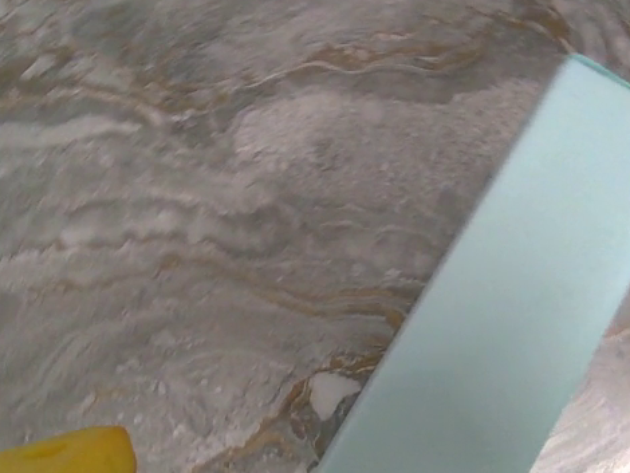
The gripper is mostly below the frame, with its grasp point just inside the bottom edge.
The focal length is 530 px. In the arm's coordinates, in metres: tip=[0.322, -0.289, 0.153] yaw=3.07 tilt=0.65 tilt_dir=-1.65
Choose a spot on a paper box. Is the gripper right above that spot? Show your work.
Paper box: pixel (515, 327)
Spot straight below the gripper: (381, 434)
Gap right in the image ≈ 0.033 m
Gap up in the image ≈ 0.025 m
Image right, in the arm's axes = (cos(yaw), sin(yaw)) = (cos(3.07), sin(3.07)) = (-0.997, 0.072)
Image up, in the arm's axes = (-sin(yaw), cos(yaw)) = (-0.072, -0.997)
Move = gap right × image right + gap up × image up = 0.033 × (-0.997, 0.072) + 0.025 × (-0.072, -0.997) = (-0.035, -0.023) m
Goal = tip + move = (0.322, -0.289) + (-0.035, -0.023) = (0.287, -0.312) m
Length of the move = √((-0.035)² + (-0.023)²) = 0.042 m
Lined up (within 0.02 m)? 0.042 ≥ 0.02, so no
